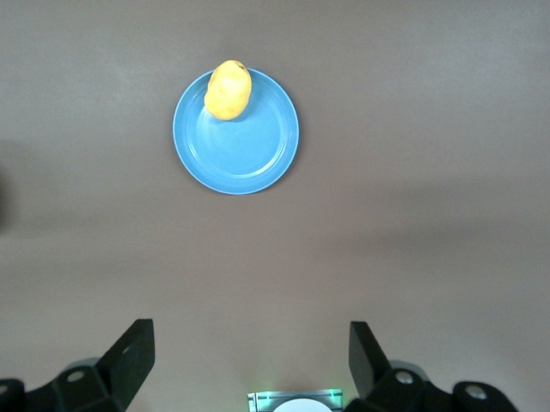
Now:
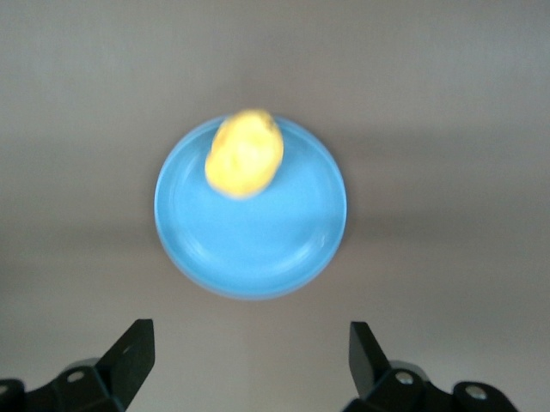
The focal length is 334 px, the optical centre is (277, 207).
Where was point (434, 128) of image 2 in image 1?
[353, 70]
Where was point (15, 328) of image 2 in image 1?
[78, 231]
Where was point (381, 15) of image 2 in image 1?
out of view
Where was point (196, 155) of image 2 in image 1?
[198, 95]
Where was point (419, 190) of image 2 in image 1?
[349, 114]
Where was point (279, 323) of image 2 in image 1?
[261, 219]
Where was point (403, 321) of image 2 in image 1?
[350, 215]
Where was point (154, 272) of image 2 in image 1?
[173, 183]
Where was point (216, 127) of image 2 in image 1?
[210, 75]
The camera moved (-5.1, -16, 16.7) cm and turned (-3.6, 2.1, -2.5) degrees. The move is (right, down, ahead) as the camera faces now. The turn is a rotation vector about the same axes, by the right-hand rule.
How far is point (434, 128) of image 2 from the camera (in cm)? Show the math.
Same point in image 1: (353, 70)
Lens distortion: small
Without the rotation = (353, 70) rotated by (3.6, -2.1, 2.5) degrees = (349, 49)
Parallax in x = 349 - 434 = -85 px
Pixels from centre = 349 - 277 = 72 px
Depth = (focal length · move right - pixels from centre · move ahead) / parallax = (334 · (-5.1) - 72 · 16.7) / (-85) = (-1703.4 - 1202.4) / (-85) = -2905.8 / (-85) = 34.2 cm
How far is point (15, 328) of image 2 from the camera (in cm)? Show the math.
Same point in image 1: (78, 231)
Lens distortion: small
Without the rotation = (78, 231) rotated by (3.6, -2.1, 2.5) degrees = (61, 201)
Parallax in y = 201 - 328 = -127 px
Pixels from centre = 201 - 207 = -6 px
Depth = (focal length · move down - pixels from centre · move ahead) / parallax = (334 · (-16) - (-6) · 16.7) / (-127) = (-5344 - (-100.2)) / (-127) = -5243.8 / (-127) = 41.3 cm
